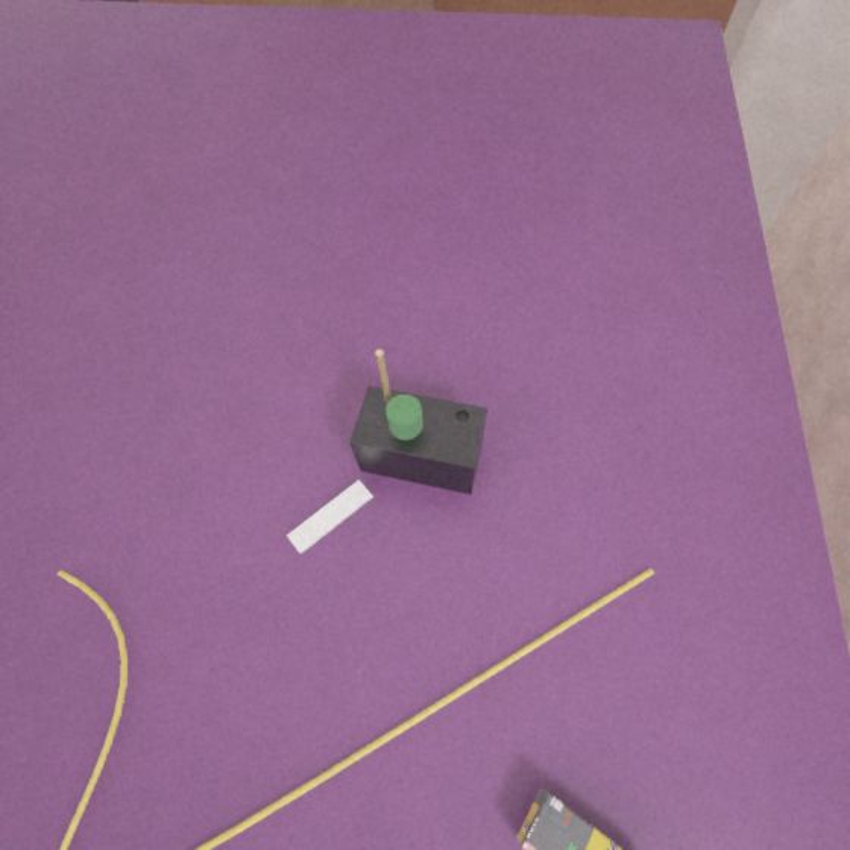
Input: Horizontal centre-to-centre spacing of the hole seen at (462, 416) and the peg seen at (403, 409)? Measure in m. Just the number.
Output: 0.039
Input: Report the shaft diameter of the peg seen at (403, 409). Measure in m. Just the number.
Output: 0.023
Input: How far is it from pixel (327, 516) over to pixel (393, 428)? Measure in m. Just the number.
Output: 0.089
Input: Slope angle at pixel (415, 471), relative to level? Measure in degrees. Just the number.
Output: 90
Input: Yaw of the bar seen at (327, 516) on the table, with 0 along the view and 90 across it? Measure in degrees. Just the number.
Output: 54
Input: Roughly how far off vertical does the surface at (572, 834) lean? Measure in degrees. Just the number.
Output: 90
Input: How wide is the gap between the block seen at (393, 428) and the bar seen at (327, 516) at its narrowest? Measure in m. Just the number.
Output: 0.008
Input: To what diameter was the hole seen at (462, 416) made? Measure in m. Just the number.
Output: 0.009
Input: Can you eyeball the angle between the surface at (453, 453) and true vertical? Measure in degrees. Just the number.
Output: 90
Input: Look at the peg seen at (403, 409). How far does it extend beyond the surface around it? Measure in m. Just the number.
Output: 0.021
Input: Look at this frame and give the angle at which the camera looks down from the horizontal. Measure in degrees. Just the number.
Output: 63
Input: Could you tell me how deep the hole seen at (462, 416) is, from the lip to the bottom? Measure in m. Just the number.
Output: 0.005
